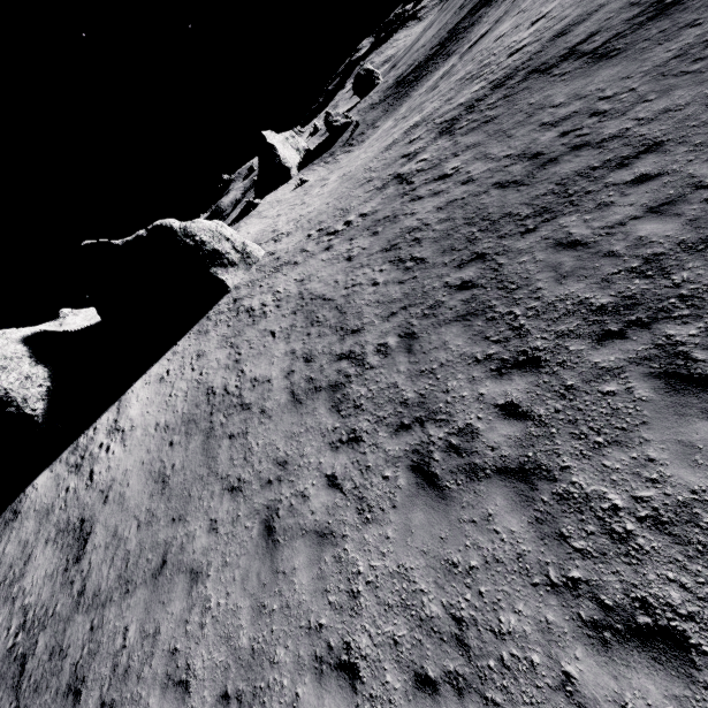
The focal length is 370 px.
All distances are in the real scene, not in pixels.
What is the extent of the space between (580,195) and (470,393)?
223 inches

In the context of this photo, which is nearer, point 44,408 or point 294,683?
point 294,683

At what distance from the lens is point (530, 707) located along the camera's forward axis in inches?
159

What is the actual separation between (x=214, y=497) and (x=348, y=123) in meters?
64.9

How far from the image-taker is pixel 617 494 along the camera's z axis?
4.69 metres

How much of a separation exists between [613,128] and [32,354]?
90.9 feet

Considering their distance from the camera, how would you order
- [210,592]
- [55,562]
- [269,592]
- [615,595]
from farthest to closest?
[55,562] > [210,592] > [269,592] > [615,595]

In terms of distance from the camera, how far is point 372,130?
49.6 m

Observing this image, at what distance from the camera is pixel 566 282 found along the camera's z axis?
24.2ft

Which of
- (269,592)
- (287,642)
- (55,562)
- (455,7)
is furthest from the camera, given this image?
(455,7)

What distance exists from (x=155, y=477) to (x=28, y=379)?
1257 cm

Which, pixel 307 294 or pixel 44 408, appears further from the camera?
pixel 44 408

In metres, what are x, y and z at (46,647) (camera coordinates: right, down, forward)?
(-9.09, 8.68, 10.83)

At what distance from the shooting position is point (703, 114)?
25.0ft

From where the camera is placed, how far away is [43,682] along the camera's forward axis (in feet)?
32.6

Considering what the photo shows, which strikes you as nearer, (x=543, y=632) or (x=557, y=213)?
(x=543, y=632)

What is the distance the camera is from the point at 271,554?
26.1 ft

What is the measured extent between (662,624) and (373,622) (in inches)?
147

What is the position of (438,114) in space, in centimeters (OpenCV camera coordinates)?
(492, -1404, 2170)

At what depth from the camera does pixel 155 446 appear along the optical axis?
15.4 m

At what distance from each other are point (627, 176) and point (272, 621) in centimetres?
1168

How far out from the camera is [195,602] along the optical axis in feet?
27.8

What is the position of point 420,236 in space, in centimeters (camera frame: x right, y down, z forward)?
(232, -409, 1287)
